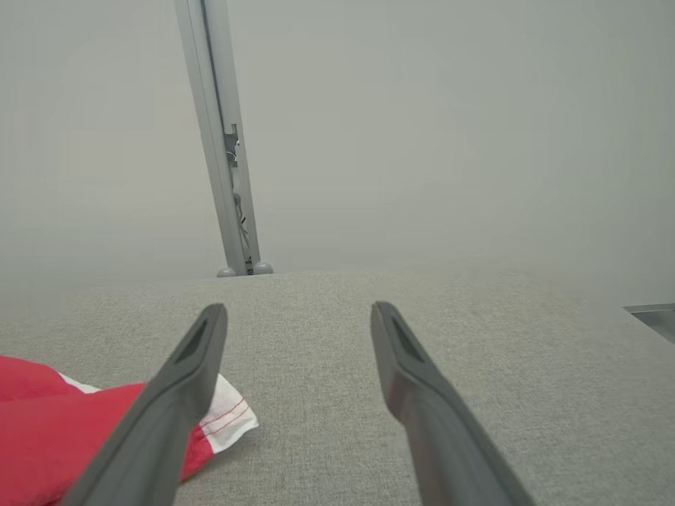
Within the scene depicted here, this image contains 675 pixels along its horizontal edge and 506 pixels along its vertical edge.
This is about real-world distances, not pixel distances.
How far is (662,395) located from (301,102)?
1.864 feet

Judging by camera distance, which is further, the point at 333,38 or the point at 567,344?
the point at 333,38

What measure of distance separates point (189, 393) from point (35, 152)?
723 millimetres

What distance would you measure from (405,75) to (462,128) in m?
0.133

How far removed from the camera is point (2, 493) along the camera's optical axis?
0.431 ft

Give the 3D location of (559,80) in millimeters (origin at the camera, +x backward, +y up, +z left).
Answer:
(-633, 277, -356)

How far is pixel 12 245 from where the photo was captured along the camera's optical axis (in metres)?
0.617

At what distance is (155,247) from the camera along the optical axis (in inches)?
25.98

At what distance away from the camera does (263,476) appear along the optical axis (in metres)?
0.181

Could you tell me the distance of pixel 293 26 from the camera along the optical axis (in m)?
0.563

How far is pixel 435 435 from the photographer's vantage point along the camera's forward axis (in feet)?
0.220

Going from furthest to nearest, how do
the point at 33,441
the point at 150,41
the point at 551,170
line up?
the point at 551,170
the point at 150,41
the point at 33,441

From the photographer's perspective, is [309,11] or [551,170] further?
[551,170]

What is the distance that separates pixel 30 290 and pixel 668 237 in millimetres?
1297

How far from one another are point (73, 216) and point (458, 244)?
0.739 m

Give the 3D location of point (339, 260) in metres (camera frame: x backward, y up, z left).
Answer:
(-0.729, -0.014, -0.003)

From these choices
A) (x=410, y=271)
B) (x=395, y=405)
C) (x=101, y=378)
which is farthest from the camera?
(x=410, y=271)

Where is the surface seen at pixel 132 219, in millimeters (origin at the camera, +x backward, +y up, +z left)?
(-633, 64, 382)

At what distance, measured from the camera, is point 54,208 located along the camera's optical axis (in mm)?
604

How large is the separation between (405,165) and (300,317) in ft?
1.418

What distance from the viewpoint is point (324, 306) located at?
0.338m

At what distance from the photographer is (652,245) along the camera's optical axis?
0.777 m

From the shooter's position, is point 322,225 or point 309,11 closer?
point 309,11
